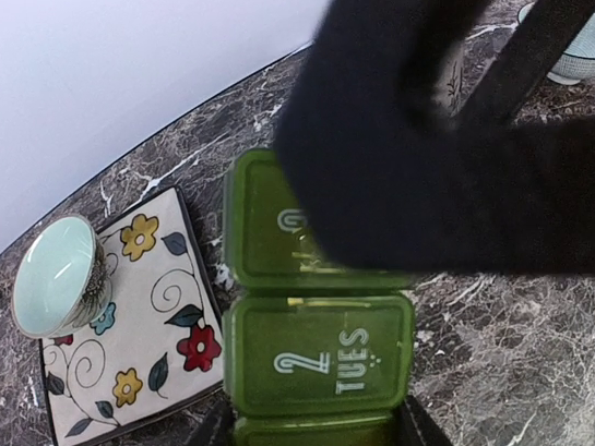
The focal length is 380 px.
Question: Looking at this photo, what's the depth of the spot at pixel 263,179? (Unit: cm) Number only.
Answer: 7.2

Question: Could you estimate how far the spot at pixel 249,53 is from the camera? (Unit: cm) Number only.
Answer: 46.0

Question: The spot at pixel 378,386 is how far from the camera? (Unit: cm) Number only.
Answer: 7.5

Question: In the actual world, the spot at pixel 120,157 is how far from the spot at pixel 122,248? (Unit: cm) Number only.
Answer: 19.3

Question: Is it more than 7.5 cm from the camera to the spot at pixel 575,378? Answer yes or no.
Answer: Yes

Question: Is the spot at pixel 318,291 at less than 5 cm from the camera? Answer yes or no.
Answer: No

